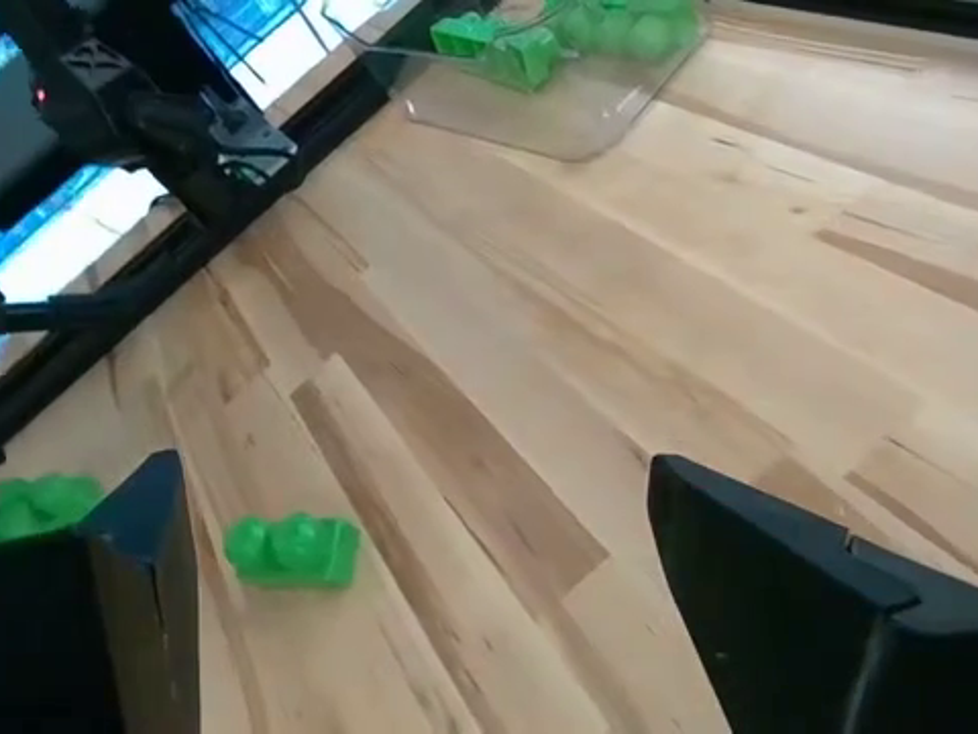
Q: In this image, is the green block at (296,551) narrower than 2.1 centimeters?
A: nope
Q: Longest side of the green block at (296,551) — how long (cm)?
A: approx. 6.7 centimeters
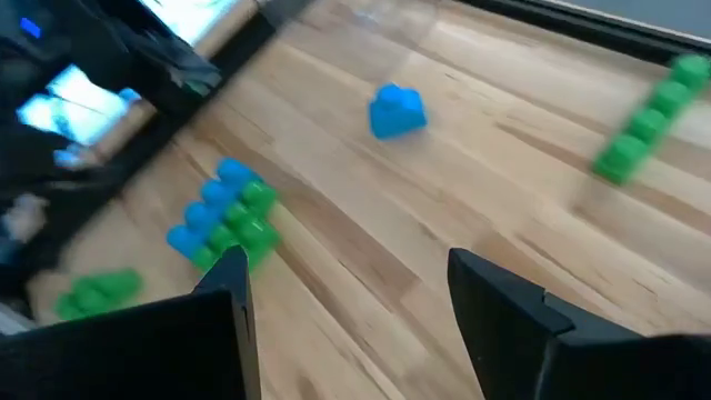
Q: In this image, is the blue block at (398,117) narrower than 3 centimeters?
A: nope
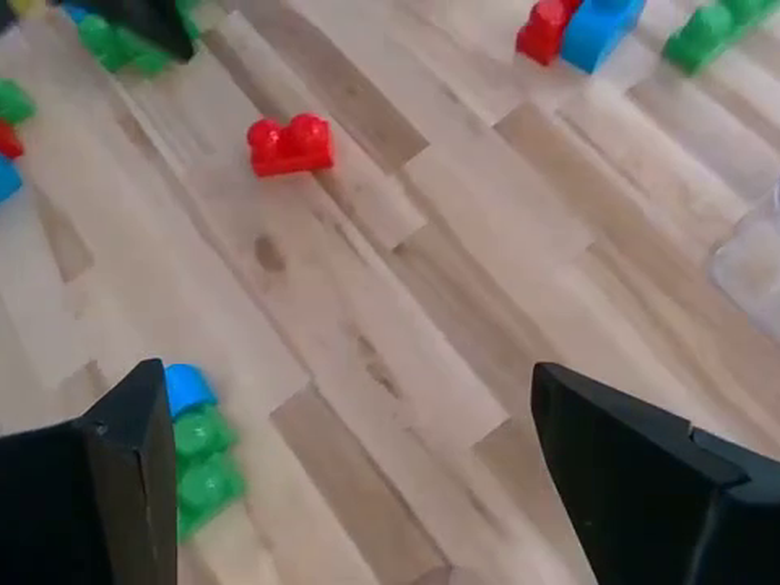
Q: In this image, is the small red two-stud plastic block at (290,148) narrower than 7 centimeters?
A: yep
